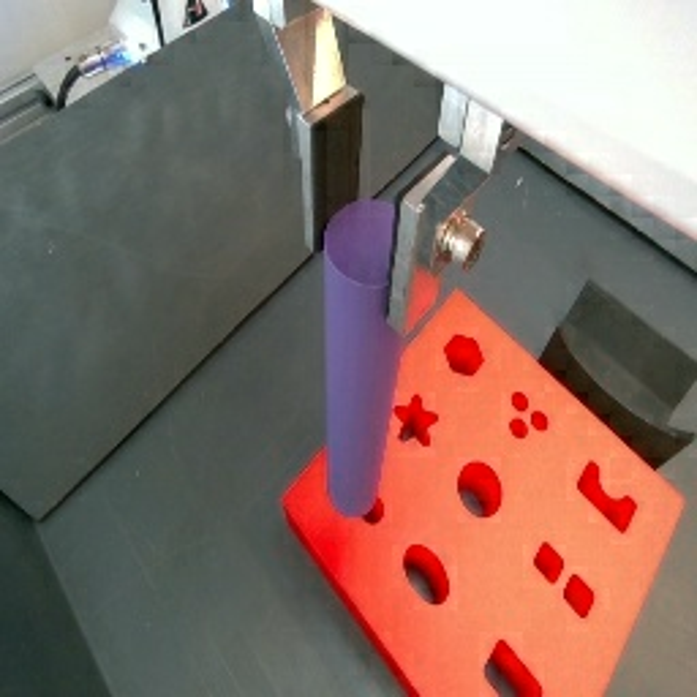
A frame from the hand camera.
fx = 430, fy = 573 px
Which of these two is further from the camera: point column 118, row 281, point column 613, row 491? Answer: point column 118, row 281
Which one's nearer, the flat red block at pixel column 518, row 559 or the long purple peg at pixel column 355, row 368? Answer: long purple peg
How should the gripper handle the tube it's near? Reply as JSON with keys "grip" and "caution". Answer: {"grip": "close the jaws gently on opposite sides near the top end", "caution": "keep it upright and avoid squeezing hard, since it looks hollow"}
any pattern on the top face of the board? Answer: It has cutouts in various shapes, including a star, ovals, diamonds and a cluster of three small holes.
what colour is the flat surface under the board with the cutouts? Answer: dark grey
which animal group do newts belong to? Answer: amphibians
